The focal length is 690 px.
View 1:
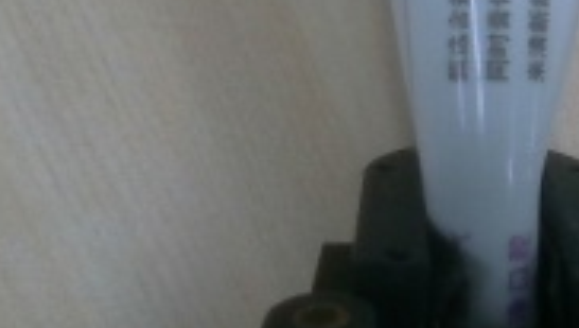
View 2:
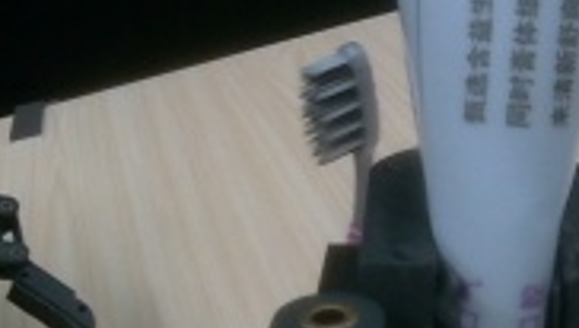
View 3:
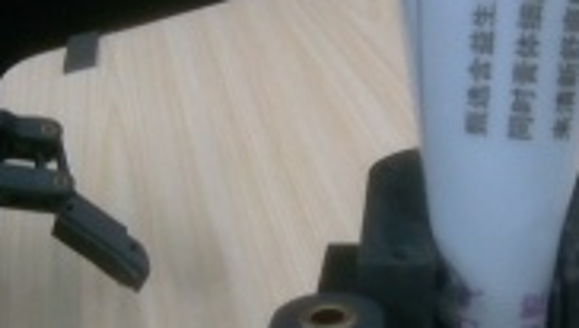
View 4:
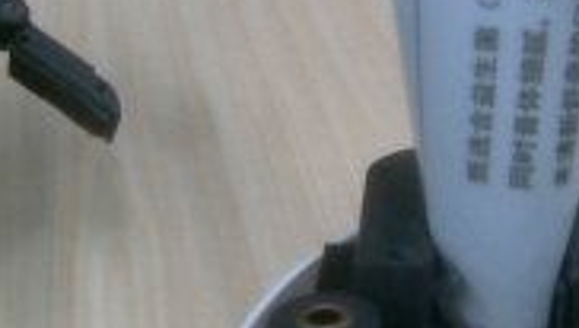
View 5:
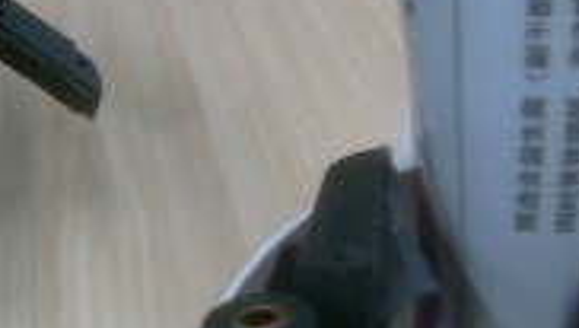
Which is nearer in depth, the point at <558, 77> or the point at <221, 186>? Depth-wise, of the point at <558, 77> and the point at <221, 186>, the nearer is the point at <558, 77>.
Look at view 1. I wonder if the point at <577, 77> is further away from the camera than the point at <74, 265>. no
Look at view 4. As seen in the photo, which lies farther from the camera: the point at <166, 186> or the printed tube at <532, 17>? Out of the point at <166, 186> and the printed tube at <532, 17>, the one further from the camera is the point at <166, 186>.
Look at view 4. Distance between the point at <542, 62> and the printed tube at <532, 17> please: The distance separating the point at <542, 62> and the printed tube at <532, 17> is roughly 0.005 metres.
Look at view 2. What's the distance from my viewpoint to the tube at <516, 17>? The depth of the tube at <516, 17> is 0.063 metres.
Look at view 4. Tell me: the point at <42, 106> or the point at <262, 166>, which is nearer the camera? Looking at the point at <42, 106> and the point at <262, 166>, the camera sits closer to the point at <262, 166>.
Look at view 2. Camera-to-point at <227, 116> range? From the lens, the point at <227, 116> is about 0.491 metres away.
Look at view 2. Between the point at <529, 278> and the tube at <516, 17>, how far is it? The distance of the tube at <516, 17> from the point at <529, 278> is about 0.030 metres.
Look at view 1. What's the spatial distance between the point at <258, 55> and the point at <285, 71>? From the point at <258, 55> to the point at <285, 71> it is 0.005 metres.
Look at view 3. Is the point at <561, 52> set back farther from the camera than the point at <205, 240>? no
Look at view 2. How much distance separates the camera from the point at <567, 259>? The point at <567, 259> sits 0.074 metres from the camera.
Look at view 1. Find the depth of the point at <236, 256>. The estimated depth of the point at <236, 256> from the camera is 0.124 metres.
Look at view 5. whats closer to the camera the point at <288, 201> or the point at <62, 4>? Checking the point at <288, 201> against the point at <62, 4>, the one with less depth is the point at <288, 201>.
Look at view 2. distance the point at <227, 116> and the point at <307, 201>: The distance of the point at <227, 116> from the point at <307, 201> is about 0.112 metres.
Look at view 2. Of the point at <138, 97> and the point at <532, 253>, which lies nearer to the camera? Between the point at <138, 97> and the point at <532, 253>, the one that comes first in depth is the point at <532, 253>.
